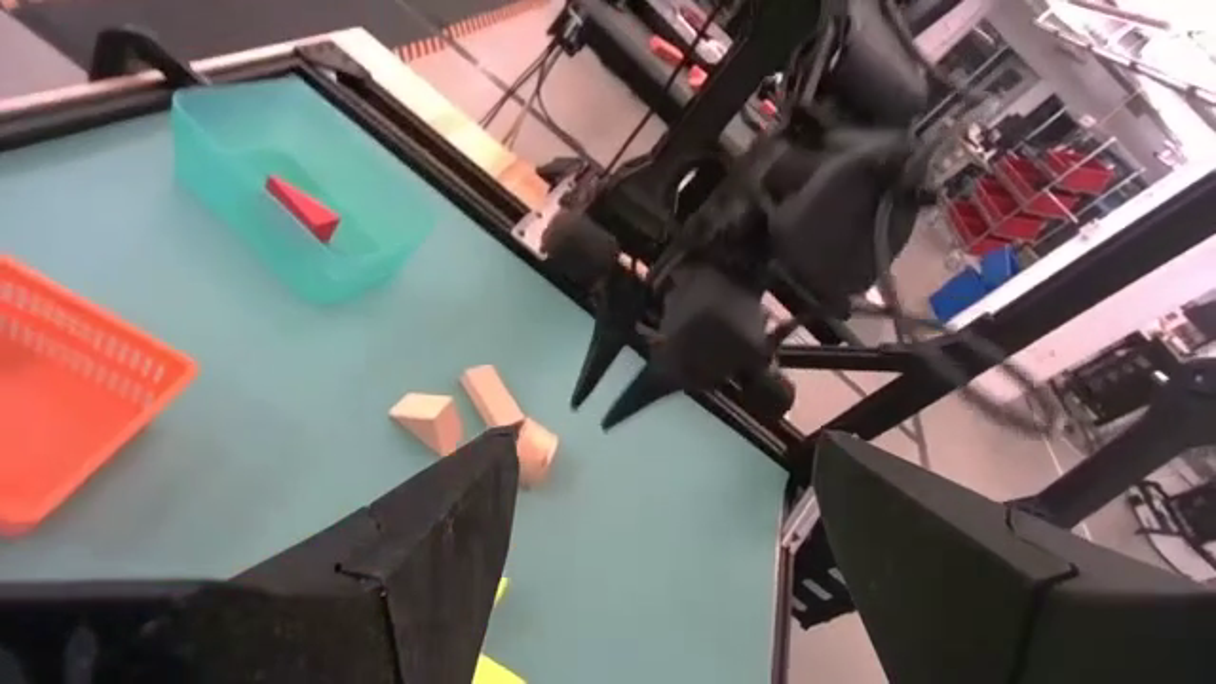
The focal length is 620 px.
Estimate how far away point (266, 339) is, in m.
0.45
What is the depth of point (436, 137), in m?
0.72
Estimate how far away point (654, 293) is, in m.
0.36
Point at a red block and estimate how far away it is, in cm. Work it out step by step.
Location: (314, 215)
Edges: (274, 177), (334, 232)
Size in the image = sqrt((334 - 274)^2 + (232 - 177)^2) = 81 px
Physical size: about 6.5 cm
Distance from the camera = focal length * physical size / size in the image = 620 * 6.5 / 81 = 49.8 cm
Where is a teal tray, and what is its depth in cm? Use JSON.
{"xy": [259, 130], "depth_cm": 55.6}
